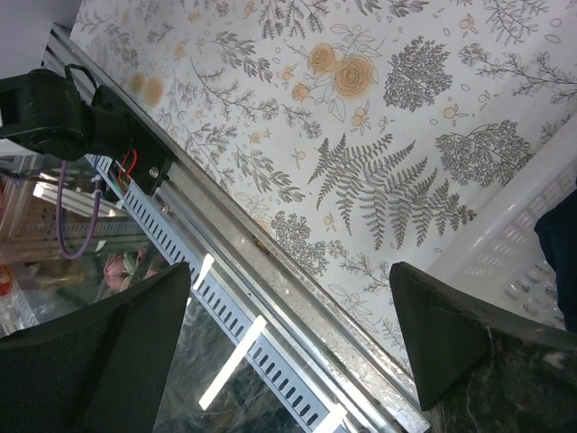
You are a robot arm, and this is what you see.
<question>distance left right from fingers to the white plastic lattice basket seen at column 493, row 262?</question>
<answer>right: 130 mm</answer>
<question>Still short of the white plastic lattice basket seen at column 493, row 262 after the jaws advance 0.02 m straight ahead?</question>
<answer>yes</answer>
